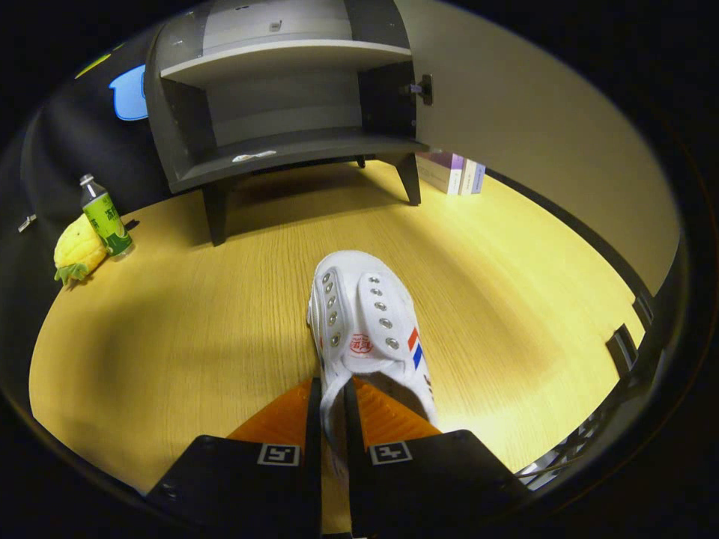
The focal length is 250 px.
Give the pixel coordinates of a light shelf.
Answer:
(288, 58)

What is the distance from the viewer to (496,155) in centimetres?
20.4

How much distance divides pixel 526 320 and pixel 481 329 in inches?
2.58

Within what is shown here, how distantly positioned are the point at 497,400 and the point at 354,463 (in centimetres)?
16.6

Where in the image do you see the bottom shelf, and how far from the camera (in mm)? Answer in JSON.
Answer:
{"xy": [296, 153], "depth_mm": 262}

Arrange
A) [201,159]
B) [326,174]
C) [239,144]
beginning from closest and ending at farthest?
[201,159], [239,144], [326,174]

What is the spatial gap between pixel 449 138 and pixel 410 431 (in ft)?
1.082

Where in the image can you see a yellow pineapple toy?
(79,251)

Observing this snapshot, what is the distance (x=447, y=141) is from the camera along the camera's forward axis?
258mm

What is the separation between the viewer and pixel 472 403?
160 mm

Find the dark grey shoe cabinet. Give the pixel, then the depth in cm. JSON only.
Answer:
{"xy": [288, 105], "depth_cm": 40.9}

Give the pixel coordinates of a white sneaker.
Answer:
(363, 322)

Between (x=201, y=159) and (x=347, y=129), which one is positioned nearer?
(x=201, y=159)

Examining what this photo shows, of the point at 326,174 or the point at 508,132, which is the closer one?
the point at 508,132

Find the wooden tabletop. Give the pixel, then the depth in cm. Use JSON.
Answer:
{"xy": [206, 329], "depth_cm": 20.6}

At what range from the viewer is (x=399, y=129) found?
0.352 m

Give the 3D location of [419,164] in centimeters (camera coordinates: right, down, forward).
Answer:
(13.9, -27.0, 49.5)

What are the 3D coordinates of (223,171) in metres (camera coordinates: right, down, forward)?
(-0.158, -0.137, 0.239)

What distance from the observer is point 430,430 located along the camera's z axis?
0.081 metres

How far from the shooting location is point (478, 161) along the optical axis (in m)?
0.231

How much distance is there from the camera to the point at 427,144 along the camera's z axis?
0.295 m

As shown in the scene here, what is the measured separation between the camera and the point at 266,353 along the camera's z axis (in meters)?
0.193

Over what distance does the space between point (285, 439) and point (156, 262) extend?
36.9 cm
